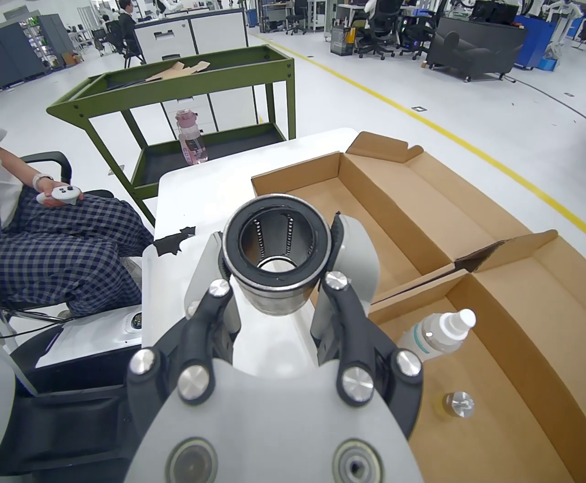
Q1. How far does the camera sit from the black tape scrap? [m]
A1. 0.332 m

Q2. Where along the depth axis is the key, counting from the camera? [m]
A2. There isn't a key in this view.

Q3. Find the distance between the spot at <393, 205> and the camera. [m]
A3. 0.370 m

Q4. At which pixel can you see the pink bottle, and how far away, in m?
A4. <192, 137>, 0.896 m

Q5. Can the camera see the short metal cylinder right now? Reply YES or NO.
A5. YES

Q6. Does the spot at <105, 408> sit beyond the 1 m mark from the camera? Reply YES or NO.
A6. NO

